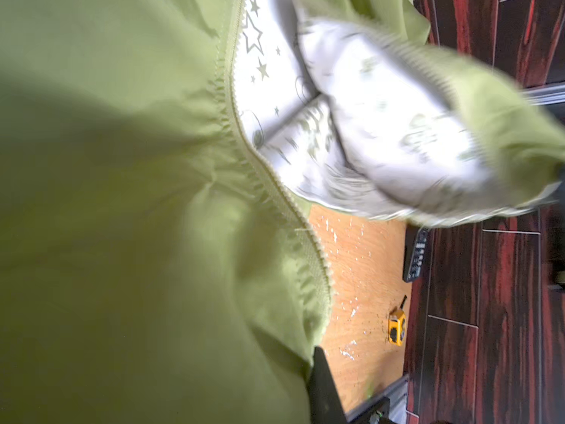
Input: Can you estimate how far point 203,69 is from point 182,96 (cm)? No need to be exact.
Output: 2 centimeters
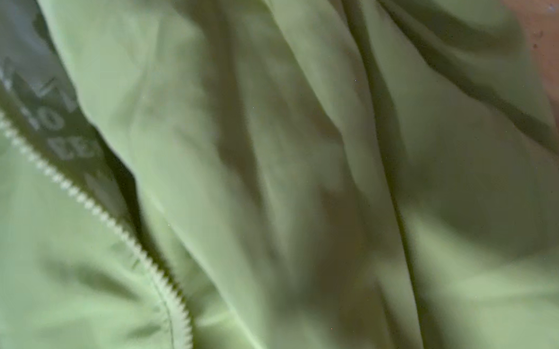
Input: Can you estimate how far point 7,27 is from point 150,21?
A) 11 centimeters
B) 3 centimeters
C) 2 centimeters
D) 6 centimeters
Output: D)
